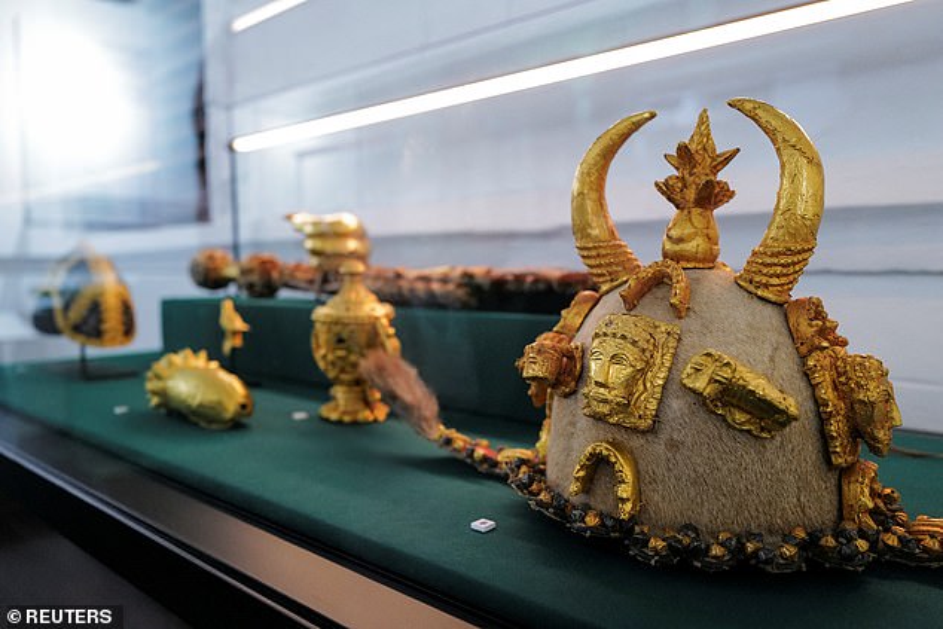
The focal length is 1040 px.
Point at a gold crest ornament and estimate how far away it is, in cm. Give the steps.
Pixel: (198, 390)
Opposite edges: (149, 371), (252, 412)
Span in pixels = sqrt((252 - 149)^2 + (412 - 371)^2) = 111 px
True span: about 10.8 cm
Distance = focal length * true span / span in pixels = 1040 * 10.8 / 111 = 101.2 cm
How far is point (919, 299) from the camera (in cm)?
83.5
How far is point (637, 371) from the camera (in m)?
0.627
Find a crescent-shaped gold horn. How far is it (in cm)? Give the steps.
Pixel: (789, 208)
Opposite edges: (783, 302), (787, 116)
Span in pixels = sqrt((787 - 783)^2 + (302 - 116)^2) = 186 px
True span: about 11.4 cm
Distance = focal length * true span / span in pixels = 1040 * 11.4 / 186 = 63.7 cm
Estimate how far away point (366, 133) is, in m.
1.150
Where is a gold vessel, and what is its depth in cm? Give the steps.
Pixel: (347, 317)
Opposite edges: (332, 214), (360, 423)
Span in pixels = sqrt((360 - 332)^2 + (423 - 214)^2) = 211 px
True span: about 20.5 cm
Distance = focal length * true span / span in pixels = 1040 * 20.5 / 211 = 101.0 cm
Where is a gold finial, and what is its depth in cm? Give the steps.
Pixel: (695, 198)
Opposite edges: (689, 268), (705, 109)
Span in pixels = sqrt((705 - 689)^2 + (268 - 109)^2) = 160 px
True span: about 10.2 cm
Distance = focal length * true span / span in pixels = 1040 * 10.2 / 160 = 66.3 cm
